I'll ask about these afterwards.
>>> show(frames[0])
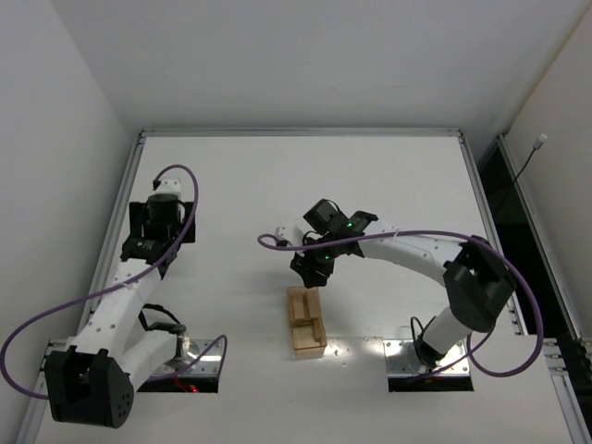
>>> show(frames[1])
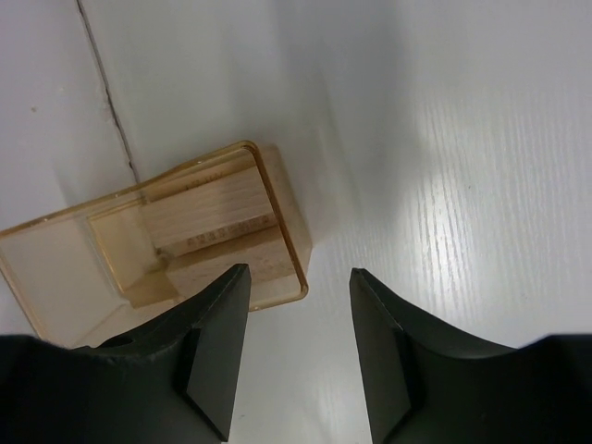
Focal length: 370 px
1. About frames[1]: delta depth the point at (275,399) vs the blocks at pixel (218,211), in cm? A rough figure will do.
8 centimeters.
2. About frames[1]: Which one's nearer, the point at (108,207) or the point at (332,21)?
The point at (332,21).
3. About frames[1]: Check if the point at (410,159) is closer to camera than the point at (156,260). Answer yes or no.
Yes.
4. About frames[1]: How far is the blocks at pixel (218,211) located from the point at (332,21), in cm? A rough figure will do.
12 centimeters.
